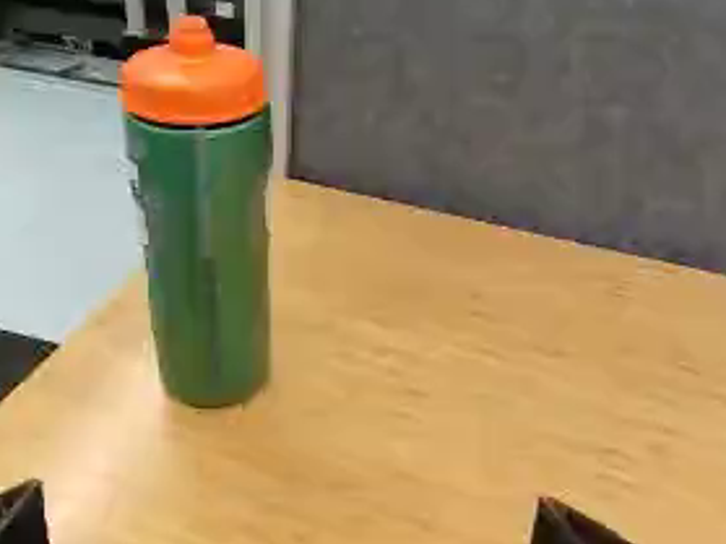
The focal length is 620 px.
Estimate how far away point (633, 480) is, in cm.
38.1
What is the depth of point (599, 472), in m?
0.385
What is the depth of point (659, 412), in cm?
42.3
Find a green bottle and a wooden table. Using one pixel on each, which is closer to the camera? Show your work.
Green bottle: pixel (206, 261), depth ≈ 33.1 cm
Wooden table: pixel (472, 422), depth ≈ 41.2 cm
Compare the depths: 33.1 < 41.2
Answer: green bottle
